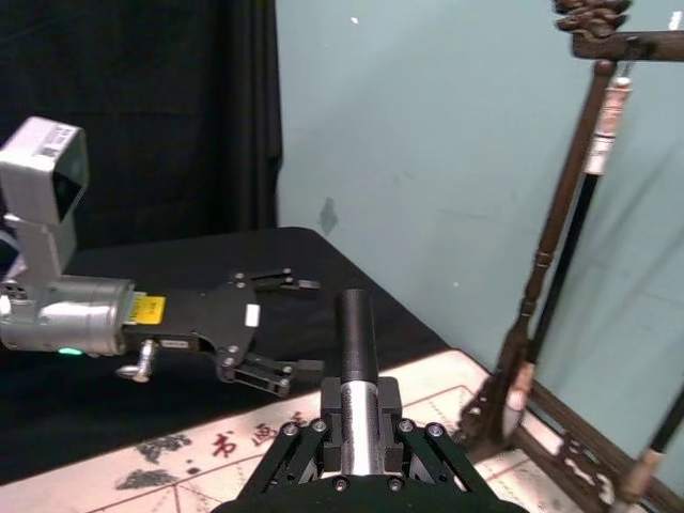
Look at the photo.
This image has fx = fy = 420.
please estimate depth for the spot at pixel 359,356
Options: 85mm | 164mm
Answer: 164mm
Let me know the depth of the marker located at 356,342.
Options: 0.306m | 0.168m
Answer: 0.168m
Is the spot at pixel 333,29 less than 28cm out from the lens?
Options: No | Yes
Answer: No
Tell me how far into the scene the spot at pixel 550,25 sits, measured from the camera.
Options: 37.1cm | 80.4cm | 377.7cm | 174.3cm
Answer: 37.1cm
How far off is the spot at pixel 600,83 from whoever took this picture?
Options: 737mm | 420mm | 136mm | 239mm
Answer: 239mm
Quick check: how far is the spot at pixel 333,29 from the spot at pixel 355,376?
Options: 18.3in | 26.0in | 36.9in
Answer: 26.0in
